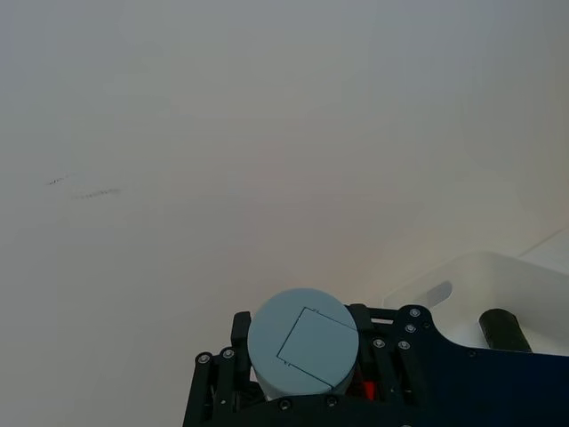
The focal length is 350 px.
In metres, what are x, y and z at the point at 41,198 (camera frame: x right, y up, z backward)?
(-0.229, 0.009, -0.324)

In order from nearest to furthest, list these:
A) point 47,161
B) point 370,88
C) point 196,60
point 47,161
point 196,60
point 370,88

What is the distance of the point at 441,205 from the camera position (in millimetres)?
551

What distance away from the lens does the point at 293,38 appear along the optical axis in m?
0.398

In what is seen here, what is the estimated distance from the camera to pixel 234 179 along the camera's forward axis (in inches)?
15.72

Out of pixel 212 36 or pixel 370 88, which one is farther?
pixel 370 88

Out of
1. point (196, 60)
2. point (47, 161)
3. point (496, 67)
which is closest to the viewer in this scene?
point (47, 161)

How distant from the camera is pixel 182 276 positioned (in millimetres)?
395

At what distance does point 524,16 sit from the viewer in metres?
0.546

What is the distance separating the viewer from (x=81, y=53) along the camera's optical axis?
0.316 m

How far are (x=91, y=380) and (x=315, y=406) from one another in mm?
344

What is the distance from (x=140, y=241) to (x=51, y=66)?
0.594ft

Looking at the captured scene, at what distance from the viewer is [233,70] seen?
14.81 inches

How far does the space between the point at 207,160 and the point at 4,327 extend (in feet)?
0.825

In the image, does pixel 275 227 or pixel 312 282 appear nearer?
pixel 275 227

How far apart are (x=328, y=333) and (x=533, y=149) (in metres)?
0.647

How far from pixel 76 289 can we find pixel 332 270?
30.4cm

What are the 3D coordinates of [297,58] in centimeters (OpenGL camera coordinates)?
(1.3, 17.4, -40.4)

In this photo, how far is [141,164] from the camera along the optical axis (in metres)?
0.355

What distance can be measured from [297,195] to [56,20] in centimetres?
29.3

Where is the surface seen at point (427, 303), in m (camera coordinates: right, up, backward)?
(0.203, -0.137, -0.501)

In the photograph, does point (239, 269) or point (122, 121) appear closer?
point (122, 121)

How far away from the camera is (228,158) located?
392 mm
